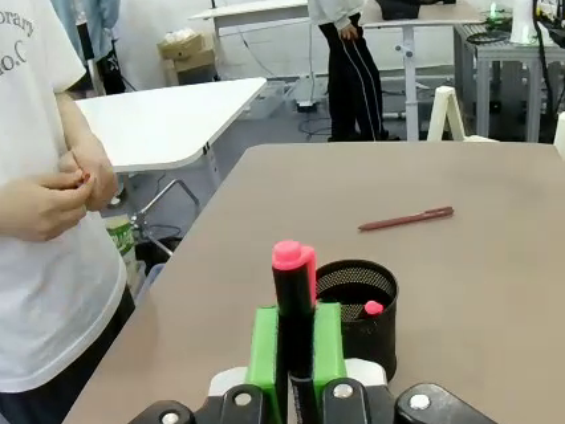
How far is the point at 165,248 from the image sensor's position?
2163 millimetres

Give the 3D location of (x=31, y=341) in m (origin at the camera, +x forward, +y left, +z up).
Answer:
(0.575, 0.341, -0.175)

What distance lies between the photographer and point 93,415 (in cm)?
44.2

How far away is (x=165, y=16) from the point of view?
4.239 m

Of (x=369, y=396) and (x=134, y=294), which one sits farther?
(x=134, y=294)

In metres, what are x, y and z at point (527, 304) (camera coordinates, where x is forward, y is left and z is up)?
(0.489, -0.275, -0.105)

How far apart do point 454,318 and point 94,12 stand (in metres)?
2.723

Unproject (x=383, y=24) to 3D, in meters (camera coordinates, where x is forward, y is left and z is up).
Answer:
(2.145, -0.480, 0.896)

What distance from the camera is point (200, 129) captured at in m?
1.117

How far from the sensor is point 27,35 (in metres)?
0.532

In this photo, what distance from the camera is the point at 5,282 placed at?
0.535m

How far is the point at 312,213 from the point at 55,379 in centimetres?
46.2

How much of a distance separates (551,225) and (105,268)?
0.662 meters

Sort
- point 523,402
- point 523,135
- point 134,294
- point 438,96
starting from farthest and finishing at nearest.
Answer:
point 523,135 > point 134,294 > point 438,96 > point 523,402

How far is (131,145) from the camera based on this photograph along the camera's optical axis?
1093 mm

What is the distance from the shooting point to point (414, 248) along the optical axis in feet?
1.999

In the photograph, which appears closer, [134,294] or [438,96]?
[438,96]

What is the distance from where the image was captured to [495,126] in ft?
8.831

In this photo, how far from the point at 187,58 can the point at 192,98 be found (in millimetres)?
2595

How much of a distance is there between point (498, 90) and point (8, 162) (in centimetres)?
288.5

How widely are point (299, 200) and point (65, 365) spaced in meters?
0.436

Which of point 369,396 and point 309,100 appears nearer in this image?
point 369,396

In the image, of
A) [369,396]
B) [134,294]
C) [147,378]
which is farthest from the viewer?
[134,294]
